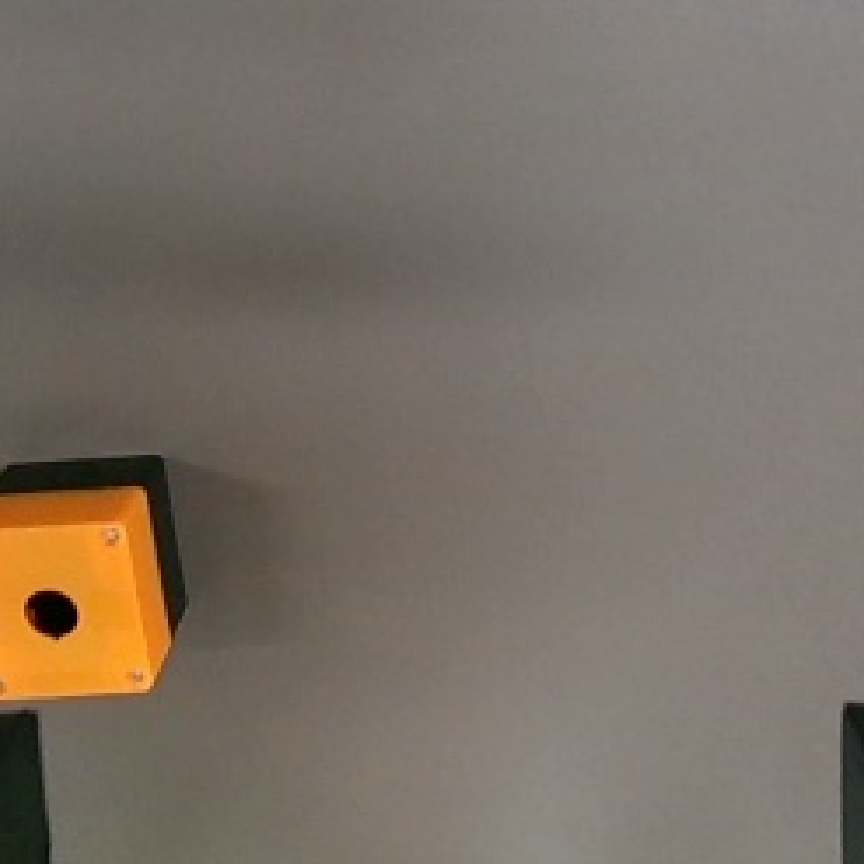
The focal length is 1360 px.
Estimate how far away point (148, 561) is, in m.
0.569
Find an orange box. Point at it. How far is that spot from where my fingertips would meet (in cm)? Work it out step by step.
Where the fingertips would meet: pixel (444, 725), depth: about 16.4 cm
Orange box: pixel (61, 557), depth: about 54.3 cm
Forward = object depth - fingertip depth = 54.3 - 16.4 = 37.9 cm
Right of the fingertips: about -17.9 cm
Down from the fingertips: about 7.1 cm
Straight-line distance = sqrt(forward^2 + right^2 + down^2) = sqrt(37.9^2 + (-17.9)^2 + 7.1^2) = 42.5 cm
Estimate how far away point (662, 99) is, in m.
0.549
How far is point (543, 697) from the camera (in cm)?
63.3
